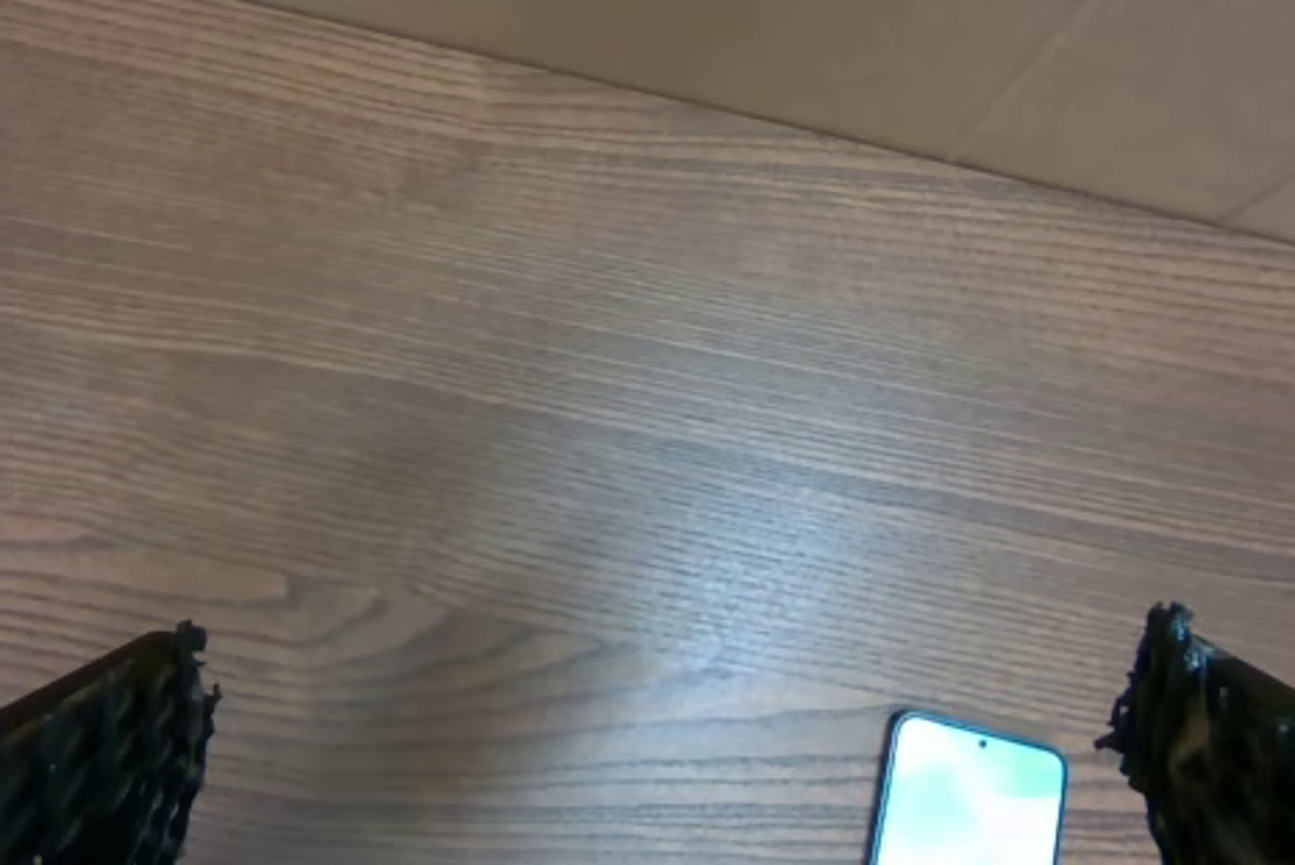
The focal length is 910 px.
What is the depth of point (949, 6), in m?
0.352
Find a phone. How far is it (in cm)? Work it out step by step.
Position in the image: (974, 791)
Edge pixels: (882, 786), (1061, 810)
Apparent size = √((1061 − 882)² + (810 − 786)²) = 181 px
Real size ≈ 7.6 cm
Depth = focal length × real size / apparent size = 910 × 7.6 / 181 = 38.2 cm
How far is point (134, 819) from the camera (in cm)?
7.8
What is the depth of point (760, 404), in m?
0.410
